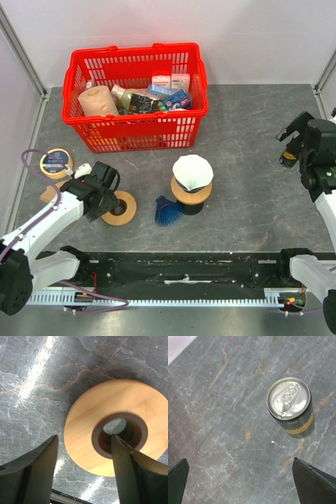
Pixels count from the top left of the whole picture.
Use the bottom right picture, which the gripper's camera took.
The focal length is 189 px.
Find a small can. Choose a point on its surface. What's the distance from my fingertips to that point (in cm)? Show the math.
Where the fingertips would meet: pixel (239, 463), depth ~ 14.9 cm
Small can: pixel (289, 403), depth ~ 23.1 cm
Forward = object depth - fingertip depth = 23.1 - 14.9 = 8.2 cm
Right of the fingertips ~ 6.0 cm
Down from the fingertips ~ -6.3 cm
Distance = sqrt(forward**2 + right**2 + down**2) = sqrt(8.2**2 + 6.0**2 + (-6.3)**2) = 12.0 cm
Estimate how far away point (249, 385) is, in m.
0.428
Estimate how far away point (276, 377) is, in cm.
40.4
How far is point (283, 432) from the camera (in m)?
0.379
